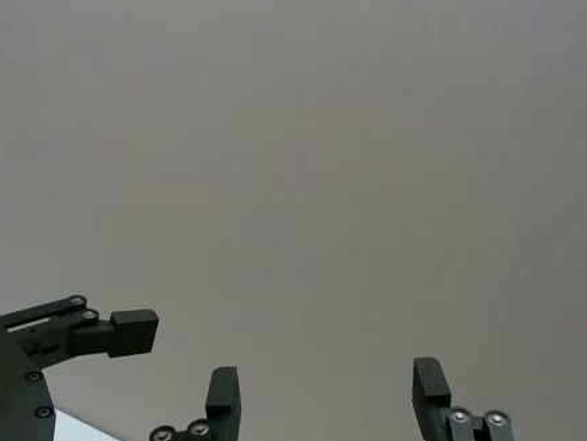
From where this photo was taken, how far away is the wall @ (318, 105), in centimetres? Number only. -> 35.5
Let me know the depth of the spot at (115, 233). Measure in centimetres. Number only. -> 42.9
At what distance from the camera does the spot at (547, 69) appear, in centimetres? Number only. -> 29.9
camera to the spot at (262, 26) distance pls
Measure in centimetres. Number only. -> 36.5
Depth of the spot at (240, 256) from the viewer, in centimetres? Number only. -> 38.8
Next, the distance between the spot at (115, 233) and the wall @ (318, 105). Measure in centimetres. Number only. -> 19.6
